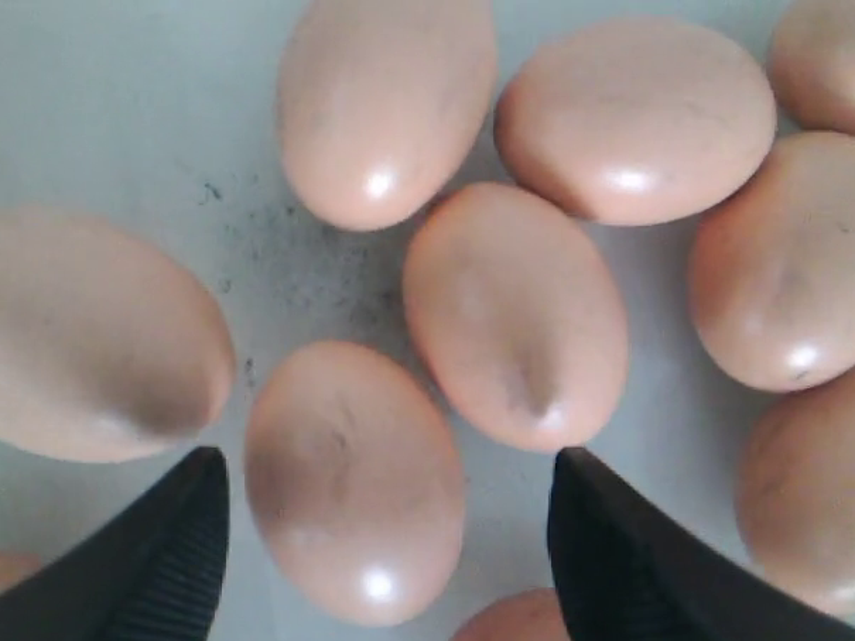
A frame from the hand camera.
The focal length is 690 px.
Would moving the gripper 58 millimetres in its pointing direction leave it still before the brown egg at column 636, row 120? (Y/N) N
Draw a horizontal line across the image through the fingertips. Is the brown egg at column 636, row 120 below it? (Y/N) N
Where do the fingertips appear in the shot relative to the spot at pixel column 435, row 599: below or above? above
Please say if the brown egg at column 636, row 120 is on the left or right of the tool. right
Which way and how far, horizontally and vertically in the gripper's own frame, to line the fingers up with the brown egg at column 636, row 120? right: 45 millimetres, then up: 59 millimetres
